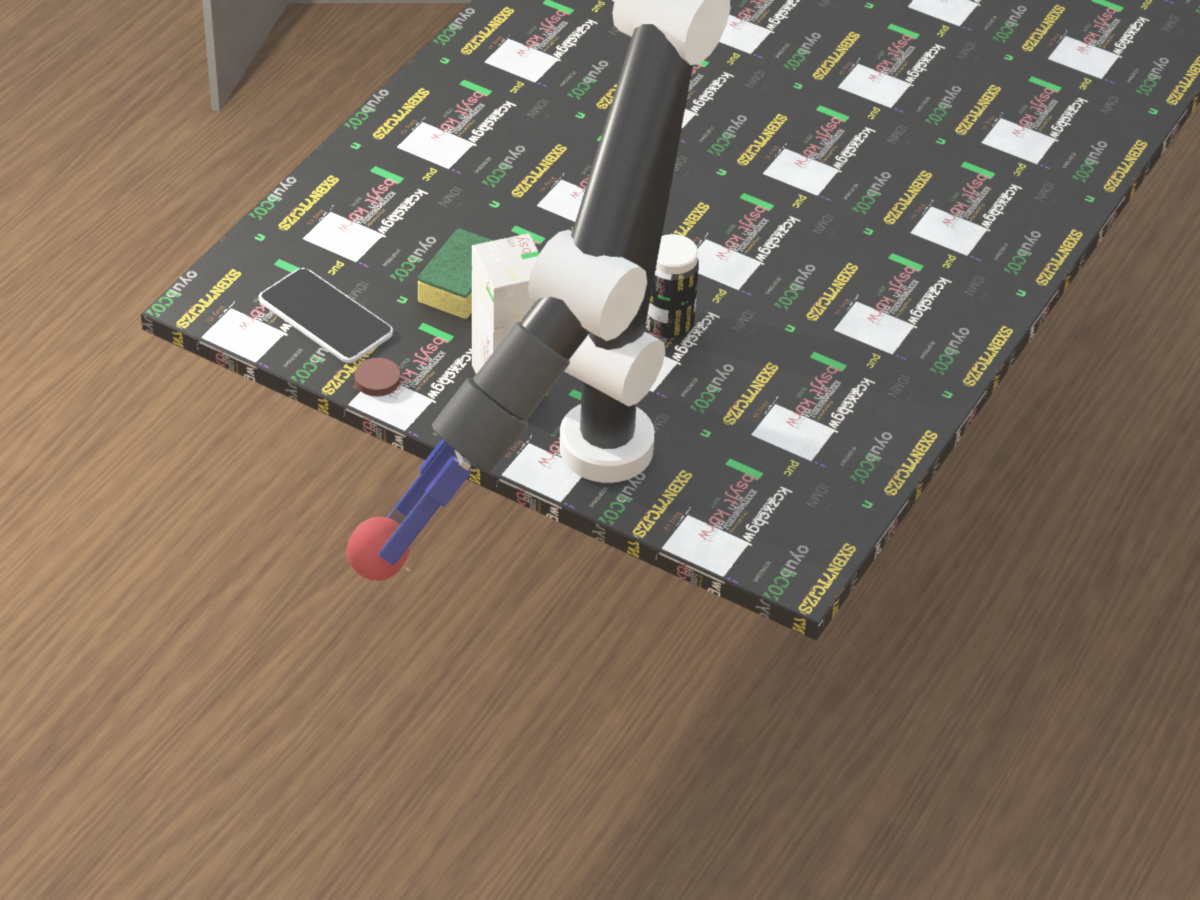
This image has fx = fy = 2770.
What's the distance from my viewpoint to the phone located at (326, 315), in m? 3.27
Is the spot at pixel (1121, 40) more in the foreground than the jar located at (674, 288)? (yes/no) No
What's the distance from my viewpoint to the sponge located at (450, 275), in m? 3.28
Distance of the cap located at (377, 377) from the lens, in m? 3.20
Depth estimate for the spot at pixel (836, 775), please. I need it in m. 3.66
Say how far the phone located at (326, 315) is from the sponge located at (450, 275). I need it in m. 0.15
How much distance lies between the cap located at (377, 377) and the jar located at (674, 288), point to point, in m? 0.36
